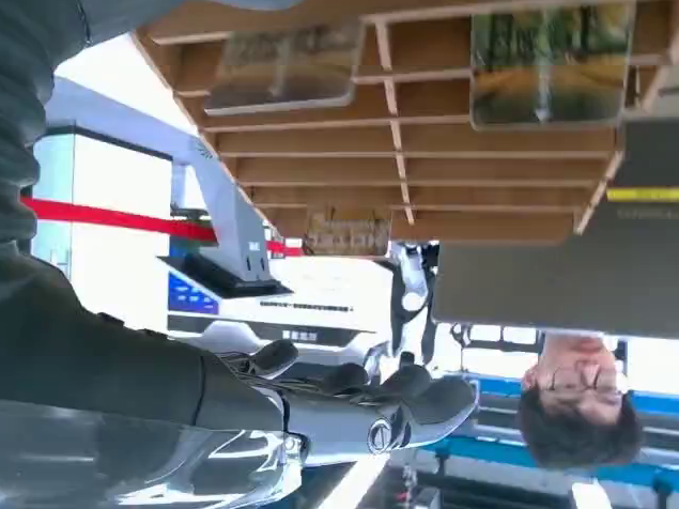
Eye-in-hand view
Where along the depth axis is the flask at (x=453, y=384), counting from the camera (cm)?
I can't answer that: there isn't a flask in the photo.
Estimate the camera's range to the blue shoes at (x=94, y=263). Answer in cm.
I don't see any blue shoes in this image.
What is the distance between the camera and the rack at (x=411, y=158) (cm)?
25.6 cm
